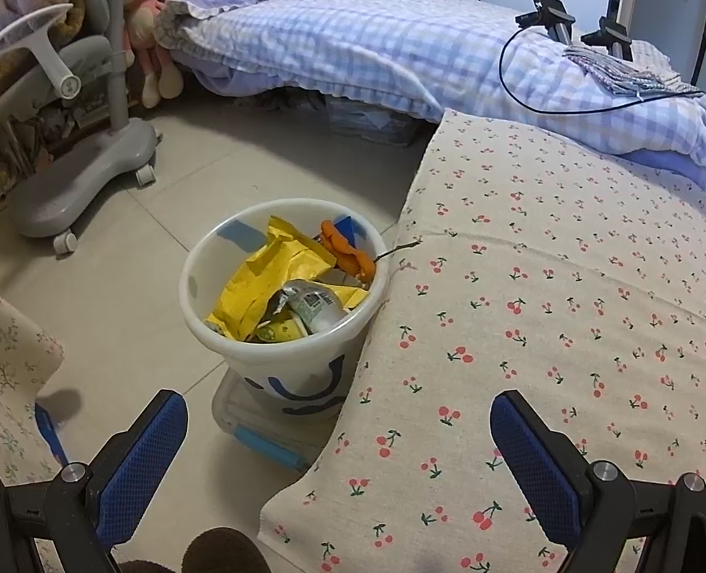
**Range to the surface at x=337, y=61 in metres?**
Approximately 0.715m.

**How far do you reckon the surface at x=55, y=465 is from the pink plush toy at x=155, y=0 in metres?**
Approximately 1.575m.

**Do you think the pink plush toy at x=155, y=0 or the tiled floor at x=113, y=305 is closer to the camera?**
The tiled floor.

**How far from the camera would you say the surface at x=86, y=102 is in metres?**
Approximately 1.094m.

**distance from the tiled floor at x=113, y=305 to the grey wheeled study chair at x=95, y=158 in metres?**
Approximately 0.562m.

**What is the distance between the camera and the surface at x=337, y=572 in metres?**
Approximately 0.155m.

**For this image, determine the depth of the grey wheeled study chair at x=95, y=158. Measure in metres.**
Approximately 0.874m.

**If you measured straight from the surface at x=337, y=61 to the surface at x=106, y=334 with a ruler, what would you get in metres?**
Approximately 0.762m.

